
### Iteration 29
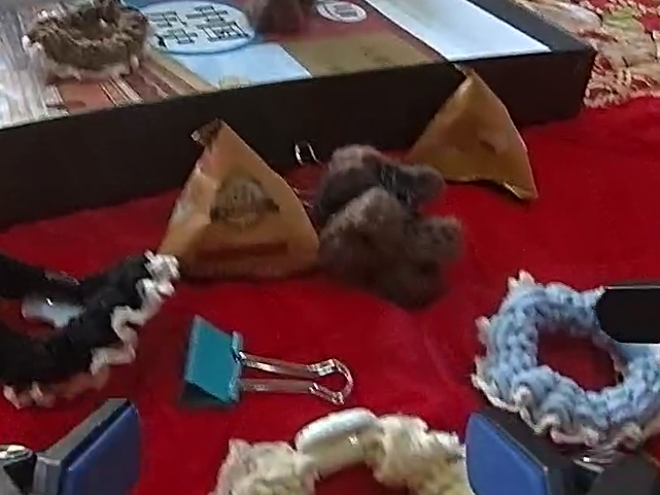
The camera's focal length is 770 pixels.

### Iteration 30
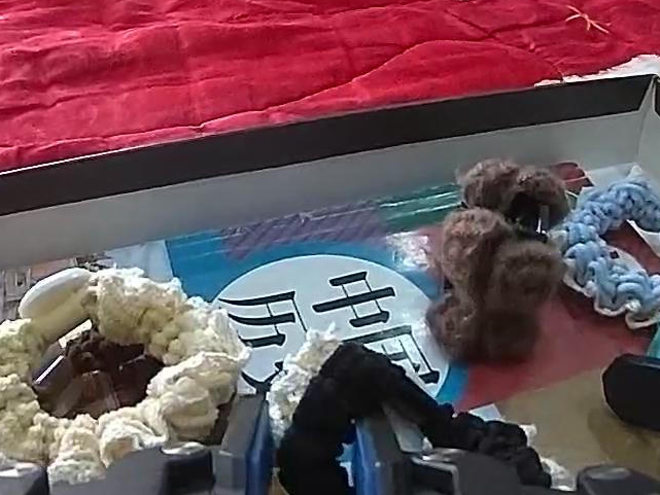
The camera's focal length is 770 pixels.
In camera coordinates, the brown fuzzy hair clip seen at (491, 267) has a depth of 19.0 centimeters.
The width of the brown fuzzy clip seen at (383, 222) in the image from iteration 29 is 5.6 centimeters.
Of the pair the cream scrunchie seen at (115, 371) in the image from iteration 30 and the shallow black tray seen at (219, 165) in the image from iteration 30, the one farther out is the shallow black tray.
